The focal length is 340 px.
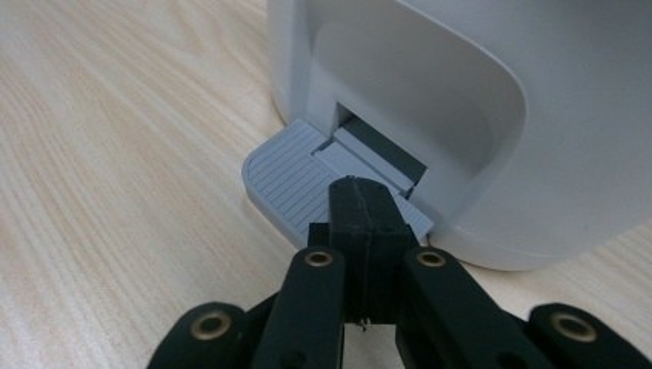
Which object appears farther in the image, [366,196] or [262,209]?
[262,209]

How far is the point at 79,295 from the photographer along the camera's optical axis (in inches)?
3.94

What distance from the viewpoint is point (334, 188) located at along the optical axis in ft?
0.31

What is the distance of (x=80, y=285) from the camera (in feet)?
0.34

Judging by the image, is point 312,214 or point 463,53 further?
point 312,214

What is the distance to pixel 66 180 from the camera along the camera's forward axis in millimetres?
123

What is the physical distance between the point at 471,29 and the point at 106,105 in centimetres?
15.2

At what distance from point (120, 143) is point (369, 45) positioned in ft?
0.36

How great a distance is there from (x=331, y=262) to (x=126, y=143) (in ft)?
0.38

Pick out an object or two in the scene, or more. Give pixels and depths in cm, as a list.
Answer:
- ribbed grey pedal (297, 180): 12.2 cm

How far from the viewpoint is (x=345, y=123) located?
13.4 cm

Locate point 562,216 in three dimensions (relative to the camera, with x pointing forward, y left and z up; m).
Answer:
(0.087, -0.062, -0.008)

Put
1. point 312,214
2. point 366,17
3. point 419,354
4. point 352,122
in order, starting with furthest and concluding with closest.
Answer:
point 352,122 > point 312,214 > point 366,17 > point 419,354

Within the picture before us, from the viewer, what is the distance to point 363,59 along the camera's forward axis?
9.4 cm

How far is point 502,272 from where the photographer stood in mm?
126

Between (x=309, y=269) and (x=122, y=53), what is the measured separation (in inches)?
6.78

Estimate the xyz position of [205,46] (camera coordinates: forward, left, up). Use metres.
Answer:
(0.186, 0.067, 0.077)

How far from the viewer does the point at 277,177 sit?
12.2 centimetres
